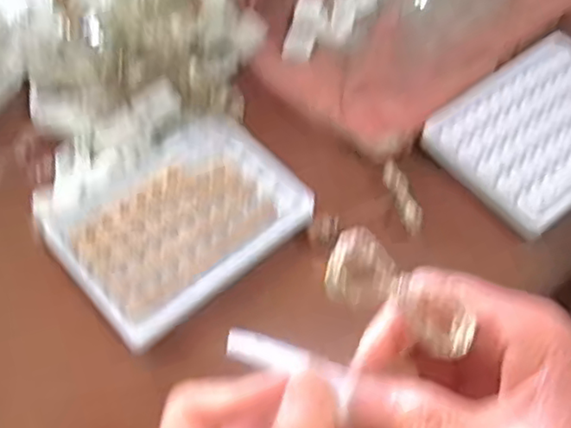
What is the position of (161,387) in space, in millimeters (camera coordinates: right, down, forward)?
(-66, 93, 346)

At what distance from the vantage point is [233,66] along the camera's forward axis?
0.448 metres

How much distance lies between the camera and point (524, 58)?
0.435 meters

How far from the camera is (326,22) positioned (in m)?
0.454

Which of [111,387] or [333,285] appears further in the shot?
[111,387]

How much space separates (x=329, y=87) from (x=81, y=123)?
0.161m

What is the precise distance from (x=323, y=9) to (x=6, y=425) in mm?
331

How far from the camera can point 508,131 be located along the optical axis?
0.405m

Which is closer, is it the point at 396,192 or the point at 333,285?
the point at 333,285

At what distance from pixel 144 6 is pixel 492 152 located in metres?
0.241

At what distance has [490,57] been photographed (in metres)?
0.433

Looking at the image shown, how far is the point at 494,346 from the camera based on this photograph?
208mm

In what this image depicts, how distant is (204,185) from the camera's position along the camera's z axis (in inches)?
15.11

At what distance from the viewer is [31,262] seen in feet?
1.232

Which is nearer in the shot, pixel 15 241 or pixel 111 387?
pixel 111 387

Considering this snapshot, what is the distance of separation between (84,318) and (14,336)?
3.6 centimetres

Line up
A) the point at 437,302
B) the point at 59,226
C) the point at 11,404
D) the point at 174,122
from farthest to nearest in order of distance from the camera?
1. the point at 174,122
2. the point at 59,226
3. the point at 11,404
4. the point at 437,302

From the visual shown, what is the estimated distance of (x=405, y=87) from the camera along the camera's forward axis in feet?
1.373

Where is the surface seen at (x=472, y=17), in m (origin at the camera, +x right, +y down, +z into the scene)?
(0.135, -0.142, 0.463)

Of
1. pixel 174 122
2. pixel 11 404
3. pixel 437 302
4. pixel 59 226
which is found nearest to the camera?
pixel 437 302

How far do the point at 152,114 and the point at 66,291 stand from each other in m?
0.119

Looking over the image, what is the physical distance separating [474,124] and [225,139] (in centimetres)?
15.8

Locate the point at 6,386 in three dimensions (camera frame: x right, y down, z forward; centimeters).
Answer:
(-14.1, 8.7, 32.8)
